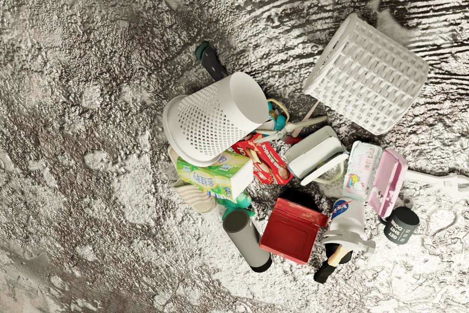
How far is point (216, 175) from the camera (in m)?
1.05
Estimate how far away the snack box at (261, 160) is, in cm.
107.9
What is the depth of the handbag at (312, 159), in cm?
104.4
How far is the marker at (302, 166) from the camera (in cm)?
111.2
